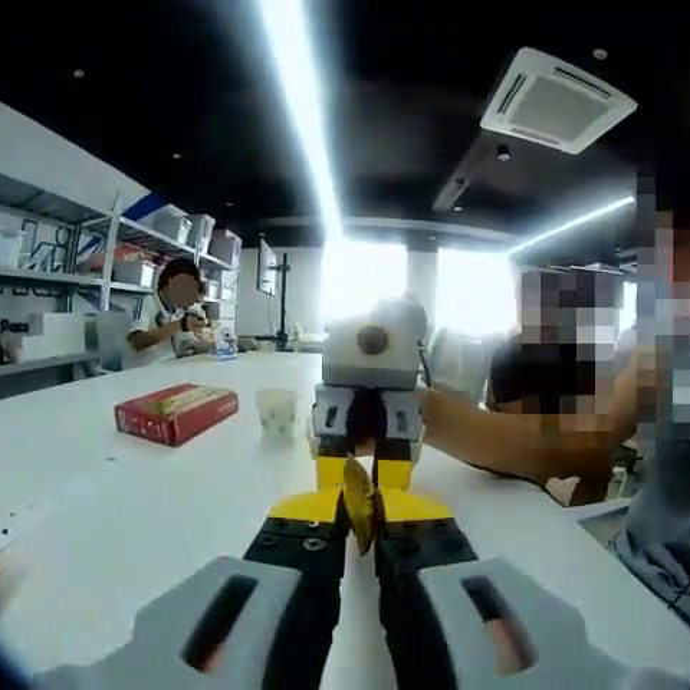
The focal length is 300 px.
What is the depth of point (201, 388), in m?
0.604
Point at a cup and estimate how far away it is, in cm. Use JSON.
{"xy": [278, 403], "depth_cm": 47.2}
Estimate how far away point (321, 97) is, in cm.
178.5
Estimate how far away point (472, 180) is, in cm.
307.1
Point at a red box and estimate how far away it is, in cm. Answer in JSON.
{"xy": [171, 416], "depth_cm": 40.3}
